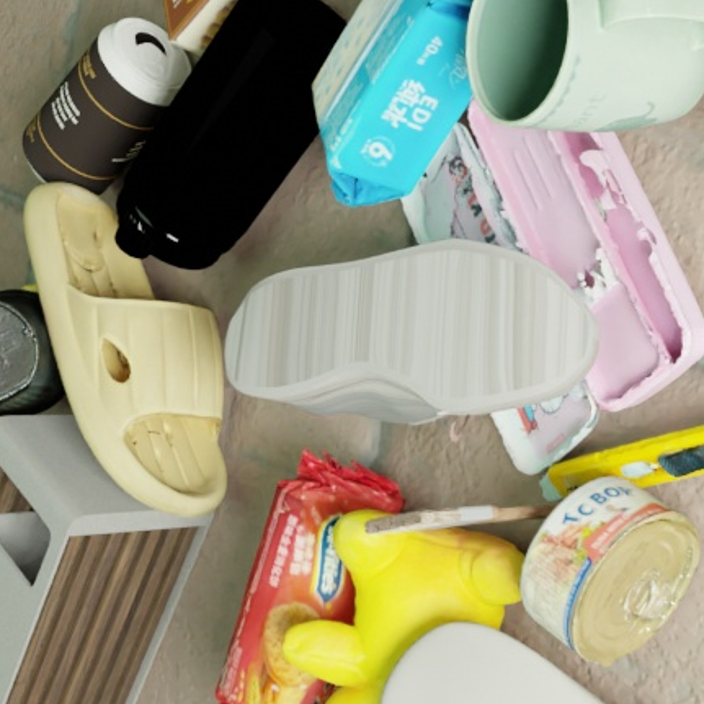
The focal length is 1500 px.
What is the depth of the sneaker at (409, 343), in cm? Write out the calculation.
Edges: (225, 362), (589, 310)
True span across the view ~ 20.0 cm
Span in the image = sqrt((589 - 225)**2 + (362 - 310)**2) = 368 px
Distance = focal length * true span / span in the image = 1500 * 20.0 / 368 = 81.5 cm
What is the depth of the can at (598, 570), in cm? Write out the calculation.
Edges: (656, 499), (556, 638)
True span across the view ~ 8.5 cm
Span in the image = sqrt((656 - 556)**2 + (638 - 499)**2) = 171 px
Distance = focal length * true span / span in the image = 1500 * 8.5 / 171 = 74.6 cm
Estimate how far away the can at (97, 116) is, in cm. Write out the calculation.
Edges: (163, 29), (48, 182)
True span across the view ~ 13.5 cm
Span in the image = sqrt((163 - 48)**2 + (182 - 29)**2) = 191 px
Distance = focal length * true span / span in the image = 1500 * 13.5 / 191 = 106.0 cm
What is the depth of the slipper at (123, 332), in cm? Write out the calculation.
Edges: (88, 191), (182, 517)
True span across the view ~ 22.5 cm
Span in the image = sqrt((182 - 88)**2 + (517 - 191)**2) = 339 px
Distance = focal length * true span / span in the image = 1500 * 22.5 / 339 = 99.6 cm
